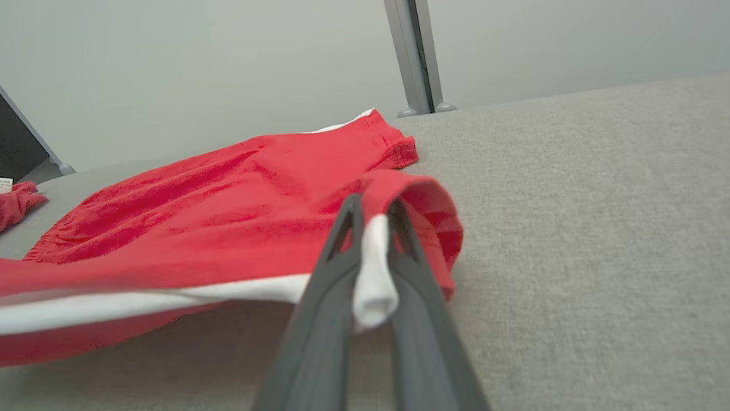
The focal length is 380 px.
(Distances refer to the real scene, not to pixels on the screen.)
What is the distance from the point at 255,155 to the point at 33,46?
79.6 centimetres

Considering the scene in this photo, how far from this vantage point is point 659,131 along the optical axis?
24.2 centimetres

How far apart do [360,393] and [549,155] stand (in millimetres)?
196

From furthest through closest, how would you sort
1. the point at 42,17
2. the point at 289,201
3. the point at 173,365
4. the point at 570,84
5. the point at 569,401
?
the point at 42,17
the point at 570,84
the point at 289,201
the point at 173,365
the point at 569,401

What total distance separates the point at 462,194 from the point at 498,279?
0.07 meters

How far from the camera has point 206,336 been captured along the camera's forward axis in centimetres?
20.6

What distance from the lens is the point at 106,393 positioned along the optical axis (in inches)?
7.80

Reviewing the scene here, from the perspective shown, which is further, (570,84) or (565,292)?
(570,84)

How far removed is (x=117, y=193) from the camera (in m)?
0.33

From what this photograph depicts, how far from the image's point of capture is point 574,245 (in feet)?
0.61

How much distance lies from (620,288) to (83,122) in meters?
1.09

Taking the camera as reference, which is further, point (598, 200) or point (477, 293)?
point (598, 200)

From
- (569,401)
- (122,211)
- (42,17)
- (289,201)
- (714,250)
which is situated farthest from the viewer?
(42,17)

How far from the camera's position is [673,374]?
5.17 inches

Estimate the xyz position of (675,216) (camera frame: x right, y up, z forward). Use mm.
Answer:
(161, -6, 183)

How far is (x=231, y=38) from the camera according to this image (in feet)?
2.13

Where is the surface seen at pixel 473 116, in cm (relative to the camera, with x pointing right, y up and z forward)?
(10.2, 8.4, 34.0)

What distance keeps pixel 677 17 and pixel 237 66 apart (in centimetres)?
70.8

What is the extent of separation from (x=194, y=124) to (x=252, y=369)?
0.74 metres

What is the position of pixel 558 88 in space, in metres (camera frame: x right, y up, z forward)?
(0.312, 0.189, 0.574)

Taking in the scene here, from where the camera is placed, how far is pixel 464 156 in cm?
27.7

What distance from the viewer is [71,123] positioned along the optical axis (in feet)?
2.90

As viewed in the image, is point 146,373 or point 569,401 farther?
point 146,373
